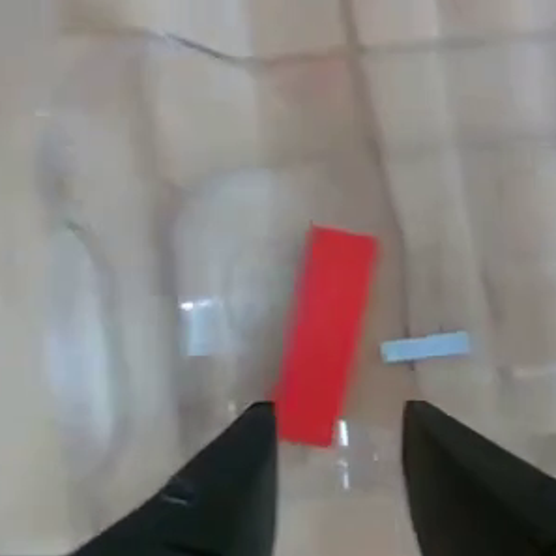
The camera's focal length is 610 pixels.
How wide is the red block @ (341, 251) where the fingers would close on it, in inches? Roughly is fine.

1

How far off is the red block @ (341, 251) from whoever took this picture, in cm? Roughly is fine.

25

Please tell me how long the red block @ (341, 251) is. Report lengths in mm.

89

